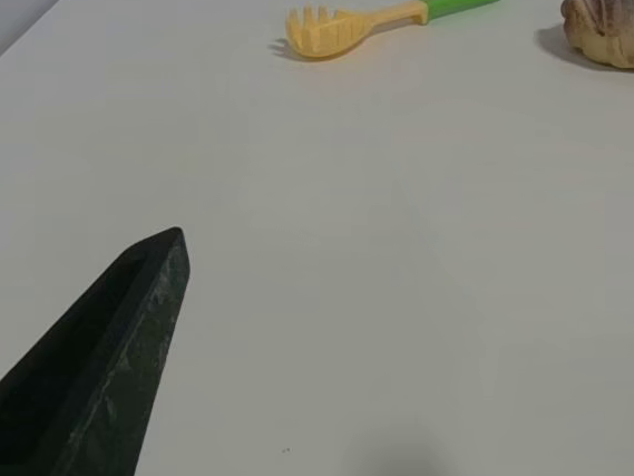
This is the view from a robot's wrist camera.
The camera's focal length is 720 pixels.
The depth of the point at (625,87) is 0.42 m.
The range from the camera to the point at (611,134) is 0.38 m.
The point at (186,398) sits 0.26 m from the camera.
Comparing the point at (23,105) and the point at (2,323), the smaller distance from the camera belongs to the point at (2,323).
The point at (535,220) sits 0.33 m from the camera.
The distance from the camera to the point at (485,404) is 0.25 m.
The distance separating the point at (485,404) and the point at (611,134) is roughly 0.20 m.
